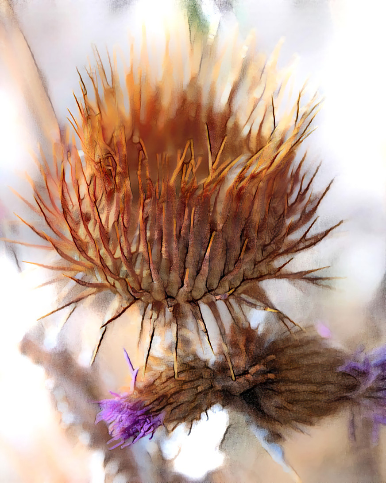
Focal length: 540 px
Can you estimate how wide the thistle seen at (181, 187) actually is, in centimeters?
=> Somewhere near 4.7 cm.
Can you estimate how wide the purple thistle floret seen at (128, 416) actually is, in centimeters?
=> Somewhere near 0.9 cm.
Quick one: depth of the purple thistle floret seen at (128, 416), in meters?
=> Close to 0.078 m.
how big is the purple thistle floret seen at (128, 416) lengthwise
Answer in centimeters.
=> Looks like 1.3 cm.
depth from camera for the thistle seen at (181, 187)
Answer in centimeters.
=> Close to 7.1 cm.
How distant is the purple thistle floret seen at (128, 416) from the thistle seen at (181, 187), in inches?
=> 1.3 in
